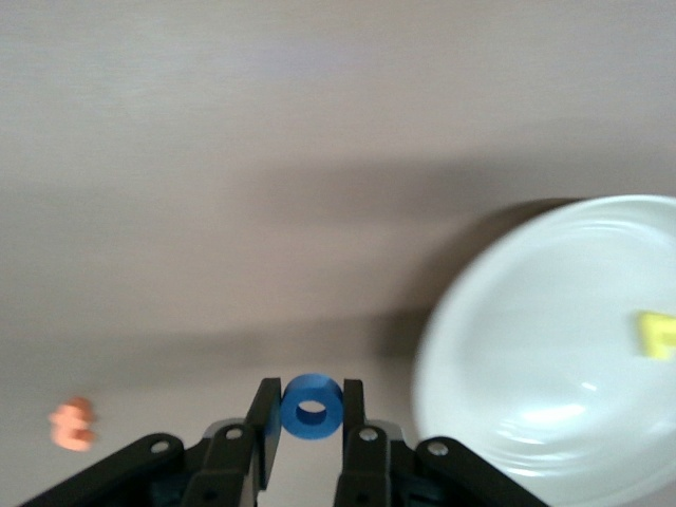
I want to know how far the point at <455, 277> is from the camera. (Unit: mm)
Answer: I'd say 226mm.
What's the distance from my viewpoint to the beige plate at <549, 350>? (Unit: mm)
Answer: 241mm.
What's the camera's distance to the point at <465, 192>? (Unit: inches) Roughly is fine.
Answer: The camera is 8in from the point at <465, 192>.
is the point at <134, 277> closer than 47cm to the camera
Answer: yep
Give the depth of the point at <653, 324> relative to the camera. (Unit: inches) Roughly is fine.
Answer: I'd say 9in.
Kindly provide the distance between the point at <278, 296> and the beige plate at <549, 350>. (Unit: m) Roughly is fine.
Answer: It's about 0.16m.
